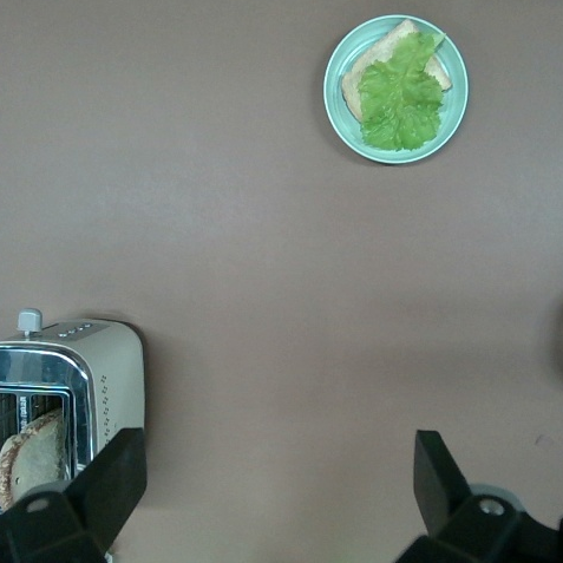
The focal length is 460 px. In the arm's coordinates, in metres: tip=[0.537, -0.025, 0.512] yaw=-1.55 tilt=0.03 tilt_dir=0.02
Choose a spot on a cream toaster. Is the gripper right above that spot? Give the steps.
Cream toaster: pixel (72, 373)
Where the gripper would land: (302, 307)
Offset right in the image ≈ -0.252 m
Offset up in the image ≈ -0.052 m
Image right, in the arm's axes = (cos(yaw), sin(yaw)) = (cos(-1.55), sin(-1.55)) = (0.021, -1.000)
Image up, in the arm's axes = (-sin(yaw), cos(yaw)) = (1.000, 0.021)
Move = offset right × image right + offset up × image up = -0.252 × (0.021, -1.000) + (-0.052) × (1.000, 0.021) = (-0.057, 0.251) m
Target = tip + move = (0.537, -0.025) + (-0.057, 0.251) = (0.480, 0.226) m
Distance to move = √((-0.057)² + 0.251²) = 0.257 m
Lined up (within 0.02 m)? 0.257 ≥ 0.02, so no
